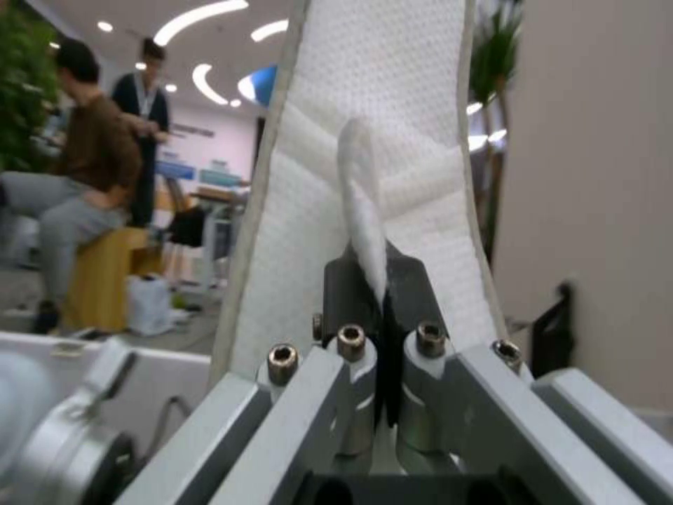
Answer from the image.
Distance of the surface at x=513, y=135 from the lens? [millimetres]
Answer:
Looks like 1957 millimetres.
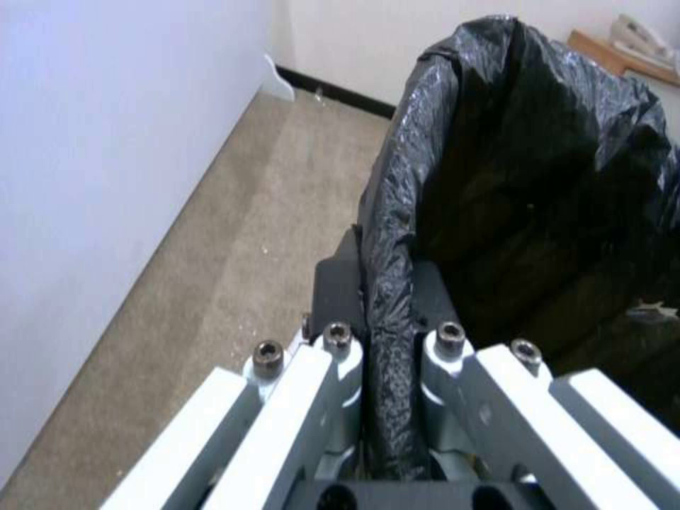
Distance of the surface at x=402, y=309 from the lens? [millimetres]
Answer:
Looks like 92 millimetres.
